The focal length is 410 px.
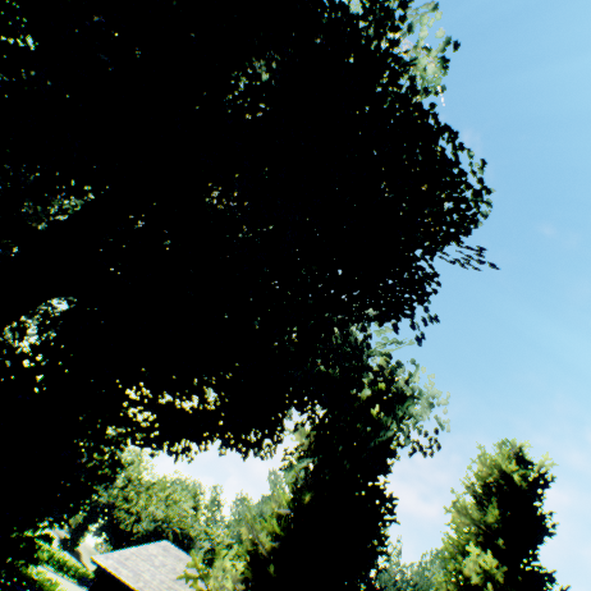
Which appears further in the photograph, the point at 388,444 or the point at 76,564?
the point at 76,564

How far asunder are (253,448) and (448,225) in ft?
47.2

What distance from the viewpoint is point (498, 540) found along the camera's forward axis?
90.4 feet

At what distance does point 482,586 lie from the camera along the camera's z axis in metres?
26.0

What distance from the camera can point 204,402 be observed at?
1837cm

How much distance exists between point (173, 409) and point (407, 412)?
12017 mm

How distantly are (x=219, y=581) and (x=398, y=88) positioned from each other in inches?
882

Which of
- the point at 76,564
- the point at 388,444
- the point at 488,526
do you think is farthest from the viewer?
the point at 76,564

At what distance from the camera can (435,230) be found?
13680 mm

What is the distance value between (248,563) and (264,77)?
21.8 metres

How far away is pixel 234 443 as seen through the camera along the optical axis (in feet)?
70.1

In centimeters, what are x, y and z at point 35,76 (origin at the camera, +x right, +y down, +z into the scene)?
(-981, -843, 1601)

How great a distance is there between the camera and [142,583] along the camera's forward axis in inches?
708

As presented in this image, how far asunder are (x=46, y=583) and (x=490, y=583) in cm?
3431

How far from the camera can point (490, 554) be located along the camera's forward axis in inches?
1029

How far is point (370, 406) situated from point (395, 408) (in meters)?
6.03

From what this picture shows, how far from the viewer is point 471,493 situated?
106 feet

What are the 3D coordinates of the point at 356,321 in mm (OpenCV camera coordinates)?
(2355, 926, 15213)

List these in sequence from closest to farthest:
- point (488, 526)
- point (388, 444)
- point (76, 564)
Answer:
point (388, 444), point (488, 526), point (76, 564)

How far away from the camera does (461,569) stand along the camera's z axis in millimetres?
27387

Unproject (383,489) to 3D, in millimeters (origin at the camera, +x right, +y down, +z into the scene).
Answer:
(4654, 9866, 21520)
